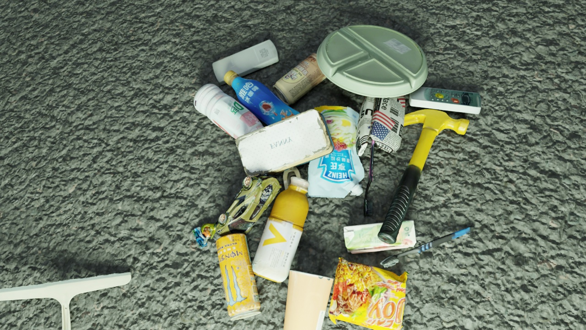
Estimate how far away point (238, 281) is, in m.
0.734
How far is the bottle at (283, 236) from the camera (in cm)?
76.7
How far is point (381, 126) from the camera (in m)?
0.774
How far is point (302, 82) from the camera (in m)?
0.862
